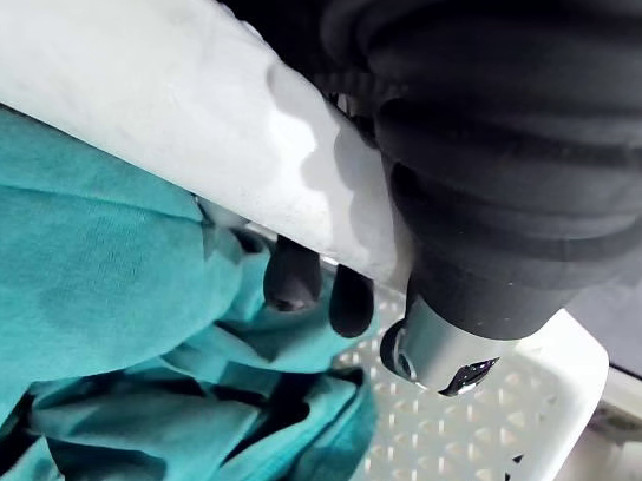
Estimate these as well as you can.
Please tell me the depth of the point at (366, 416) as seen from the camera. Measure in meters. 0.188
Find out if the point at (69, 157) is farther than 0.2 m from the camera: no
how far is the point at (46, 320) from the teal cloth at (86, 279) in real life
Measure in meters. 0.013
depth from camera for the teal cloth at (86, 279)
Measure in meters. 0.090
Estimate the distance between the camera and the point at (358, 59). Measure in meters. 0.070
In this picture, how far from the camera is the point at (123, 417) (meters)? 0.132
